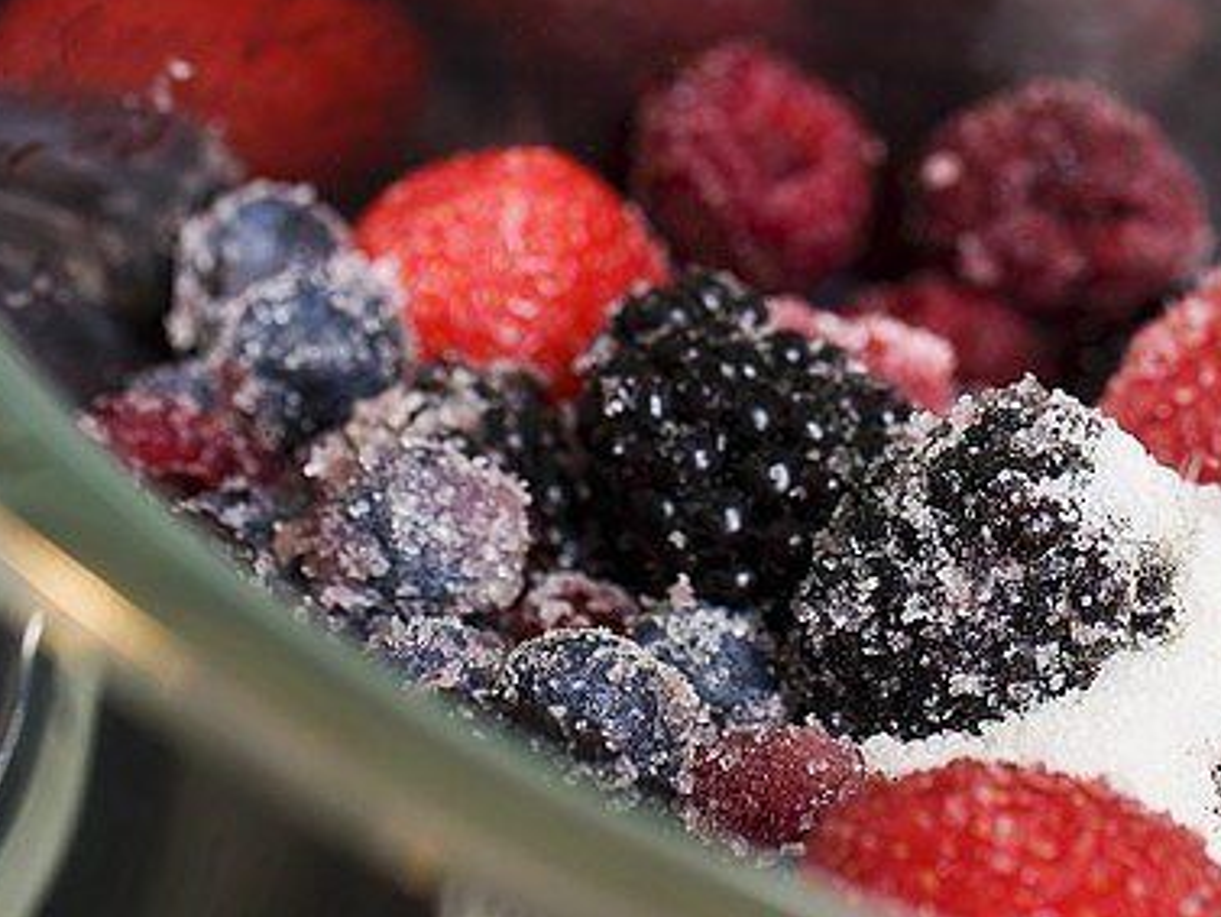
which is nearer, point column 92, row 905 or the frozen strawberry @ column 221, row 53 point column 92, row 905
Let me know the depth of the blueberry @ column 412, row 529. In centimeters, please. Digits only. 38.1
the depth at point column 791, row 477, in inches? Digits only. 15.5
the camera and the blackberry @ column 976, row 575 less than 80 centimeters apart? Yes.
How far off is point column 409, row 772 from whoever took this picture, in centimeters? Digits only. 29.1
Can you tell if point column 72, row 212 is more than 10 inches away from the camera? Yes.
